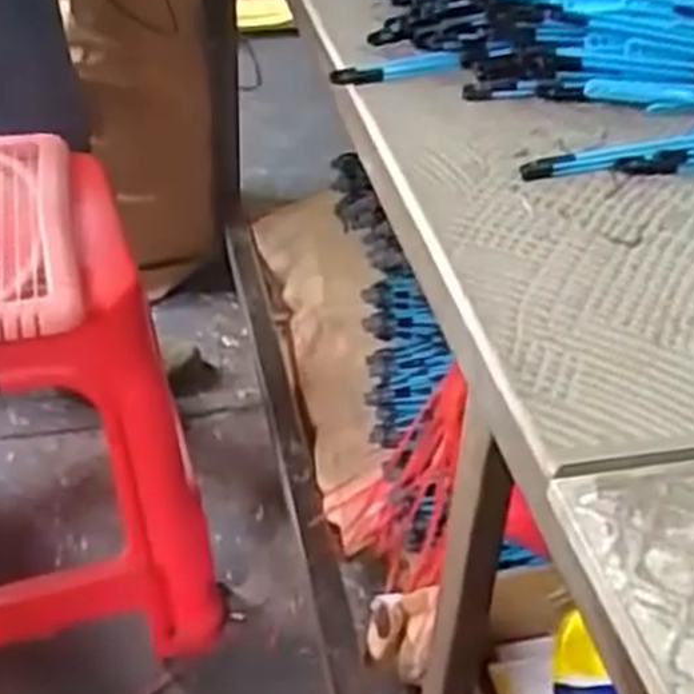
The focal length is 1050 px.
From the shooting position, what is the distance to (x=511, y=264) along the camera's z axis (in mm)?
513

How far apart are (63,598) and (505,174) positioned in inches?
29.31

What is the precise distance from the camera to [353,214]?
1.504 meters

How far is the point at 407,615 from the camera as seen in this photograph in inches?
44.59

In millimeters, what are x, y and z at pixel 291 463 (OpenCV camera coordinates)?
(-66, 135, 1261)

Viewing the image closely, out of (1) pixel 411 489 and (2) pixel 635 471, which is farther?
(1) pixel 411 489

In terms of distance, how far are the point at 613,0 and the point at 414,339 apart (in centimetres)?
67.8

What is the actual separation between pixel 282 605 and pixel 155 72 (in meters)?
0.753

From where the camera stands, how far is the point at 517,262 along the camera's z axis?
1.684 feet

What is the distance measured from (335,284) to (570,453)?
992mm

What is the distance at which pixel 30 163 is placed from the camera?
1.102 m

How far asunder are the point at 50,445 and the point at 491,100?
0.993 m

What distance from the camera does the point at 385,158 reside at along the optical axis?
2.020ft

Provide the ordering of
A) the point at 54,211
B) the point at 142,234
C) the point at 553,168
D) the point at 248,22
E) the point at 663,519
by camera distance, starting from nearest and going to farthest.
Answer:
the point at 663,519 → the point at 553,168 → the point at 54,211 → the point at 142,234 → the point at 248,22

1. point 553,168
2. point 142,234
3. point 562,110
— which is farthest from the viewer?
point 142,234

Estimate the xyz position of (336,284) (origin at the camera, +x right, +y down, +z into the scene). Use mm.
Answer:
(-14, -84, 1399)

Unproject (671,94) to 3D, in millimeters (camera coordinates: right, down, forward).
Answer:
(196, -153, 629)

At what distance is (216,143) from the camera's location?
1574 mm

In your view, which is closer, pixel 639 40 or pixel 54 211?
pixel 639 40

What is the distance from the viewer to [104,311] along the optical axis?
94.3 centimetres

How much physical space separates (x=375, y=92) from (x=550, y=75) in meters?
0.108

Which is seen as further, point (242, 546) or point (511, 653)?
point (242, 546)

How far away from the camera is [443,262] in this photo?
0.519m
